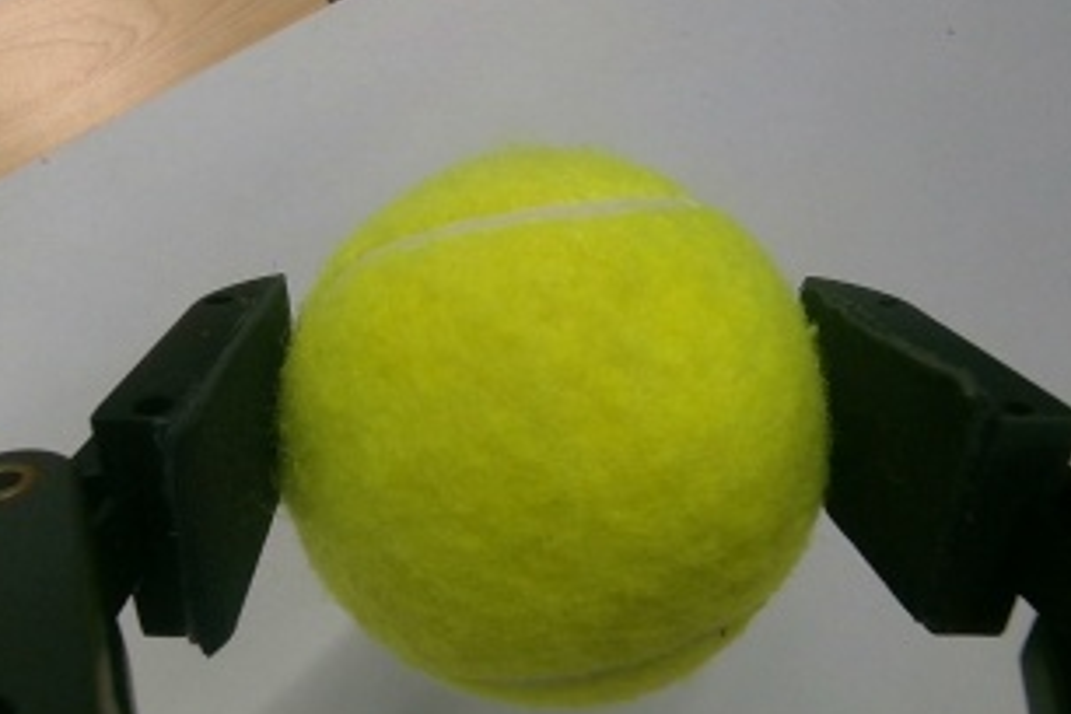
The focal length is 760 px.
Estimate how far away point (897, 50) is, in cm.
27.8
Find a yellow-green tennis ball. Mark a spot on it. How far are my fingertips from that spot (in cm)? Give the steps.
Where the fingertips would meet: at (526, 362), depth ~ 10.8 cm
Yellow-green tennis ball: at (558, 421), depth ~ 5.9 cm
Forward = object depth - fingertip depth = 5.9 - 10.8 = -4.9 cm
Right of the fingertips ~ 0.0 cm
Down from the fingertips ~ 0.7 cm
Straight-line distance = sqrt(forward**2 + right**2 + down**2) = sqrt((-4.9)**2 + 0.0**2 + 0.7**2) = 4.9 cm
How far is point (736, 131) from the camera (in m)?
0.254
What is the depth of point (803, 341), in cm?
7.3
